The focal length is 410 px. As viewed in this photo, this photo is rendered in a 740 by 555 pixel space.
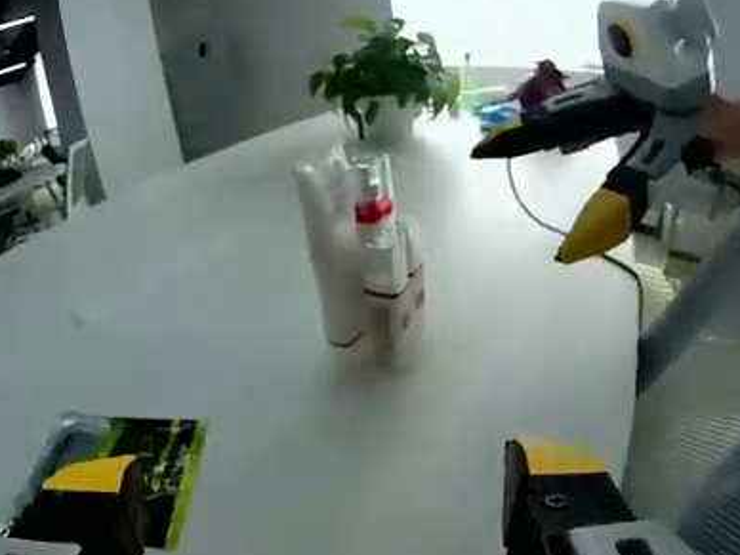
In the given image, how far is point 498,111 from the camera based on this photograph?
1.066m

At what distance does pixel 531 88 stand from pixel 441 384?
1.068m

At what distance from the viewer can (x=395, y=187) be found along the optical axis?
0.729m

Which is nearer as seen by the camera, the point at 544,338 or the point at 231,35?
the point at 544,338

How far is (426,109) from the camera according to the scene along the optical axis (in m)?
1.025

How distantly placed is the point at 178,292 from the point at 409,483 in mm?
377

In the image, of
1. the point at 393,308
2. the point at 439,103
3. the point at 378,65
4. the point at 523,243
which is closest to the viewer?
the point at 393,308

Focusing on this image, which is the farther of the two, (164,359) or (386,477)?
(164,359)

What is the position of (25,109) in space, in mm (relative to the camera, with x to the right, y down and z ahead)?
(-4261, -2136, 3382)

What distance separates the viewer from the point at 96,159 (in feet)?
7.094

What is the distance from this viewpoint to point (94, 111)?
205.1cm

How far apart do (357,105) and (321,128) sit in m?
0.393

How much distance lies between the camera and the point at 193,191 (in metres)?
0.869

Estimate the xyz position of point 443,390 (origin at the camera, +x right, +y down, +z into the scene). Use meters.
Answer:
(0.061, 0.091, 0.318)

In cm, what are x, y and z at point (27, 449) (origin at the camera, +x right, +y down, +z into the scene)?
(-31.0, 16.9, 25.0)

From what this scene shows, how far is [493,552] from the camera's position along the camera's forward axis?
19.7cm

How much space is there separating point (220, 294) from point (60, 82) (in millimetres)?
2783

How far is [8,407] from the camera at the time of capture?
291mm

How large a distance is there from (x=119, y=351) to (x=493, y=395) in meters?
0.380

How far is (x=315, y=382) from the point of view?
0.336 metres

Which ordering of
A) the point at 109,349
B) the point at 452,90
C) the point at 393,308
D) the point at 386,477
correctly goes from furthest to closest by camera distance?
the point at 452,90
the point at 109,349
the point at 393,308
the point at 386,477

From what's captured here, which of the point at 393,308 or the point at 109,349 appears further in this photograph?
the point at 109,349

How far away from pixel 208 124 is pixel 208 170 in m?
2.647
